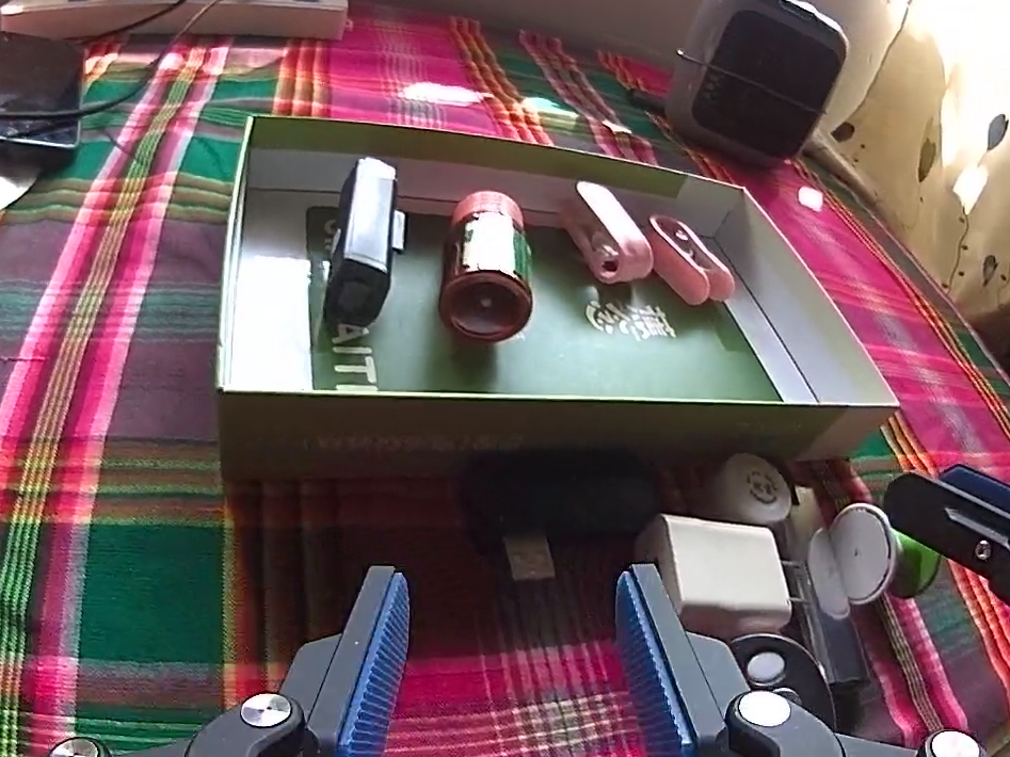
<question>If a detector's box for the power strip landed squarely on the black plug, is the box displaced to the left or right of where it belongs?</question>
<answer>right</answer>
<question>Would turning the camera right reduce the error in centring the phone?</question>
<answer>no</answer>
<question>Scanning this photo from bottom to top, which of the power strip or the white-and-green spool do you reach last?</question>
<answer>the power strip</answer>
<question>If the only one of the power strip and the white-and-green spool left unmoved is the one nearest the lens, is the white-and-green spool left unmoved?</question>
<answer>yes</answer>
<question>Would the power strip need a longer hook than the black plug to pull it in to the camera?</question>
<answer>yes</answer>
<question>Looking from the camera, where would a wedge on the black plug stop it from drifting sideways into the white-and-green spool, left or right?</question>
<answer>right</answer>
